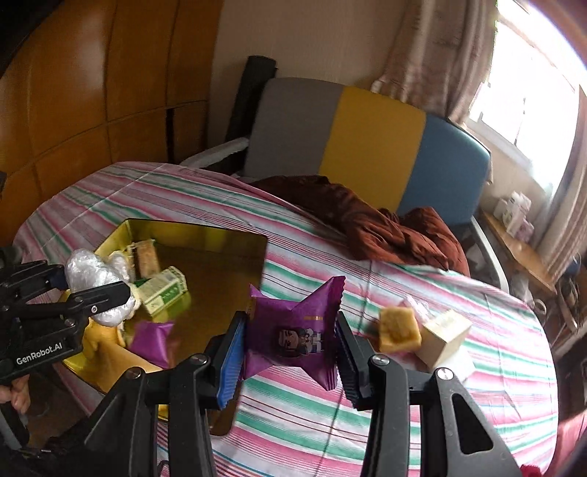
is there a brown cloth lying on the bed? Yes, a rumpled brown cloth is lying near the headboard.
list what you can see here A striped bed with a tri-colour headboard, a brown cloth, a gold bin with small items in it, purple packets, small boxes, curtains and black robot grippers.
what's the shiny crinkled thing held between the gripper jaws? A purple packet
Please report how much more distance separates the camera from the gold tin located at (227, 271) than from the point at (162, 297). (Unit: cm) About 8.2 cm
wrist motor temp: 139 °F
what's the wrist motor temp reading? 139 °F
